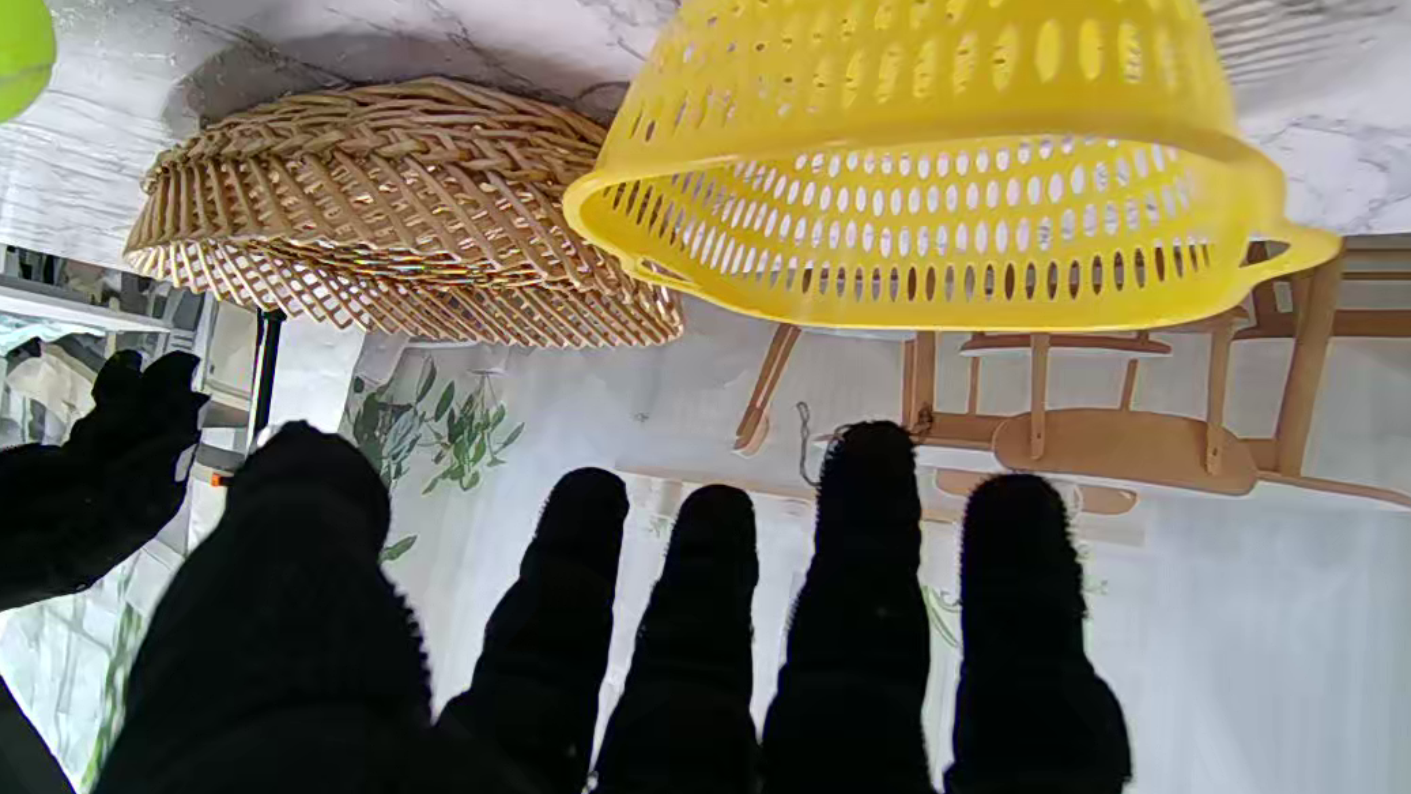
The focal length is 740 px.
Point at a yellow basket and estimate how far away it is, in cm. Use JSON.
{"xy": [866, 198], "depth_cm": 28.2}
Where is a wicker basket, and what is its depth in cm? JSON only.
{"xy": [351, 209], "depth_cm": 26.2}
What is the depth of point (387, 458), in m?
1.080
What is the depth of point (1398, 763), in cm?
47.5
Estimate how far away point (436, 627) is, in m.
0.931
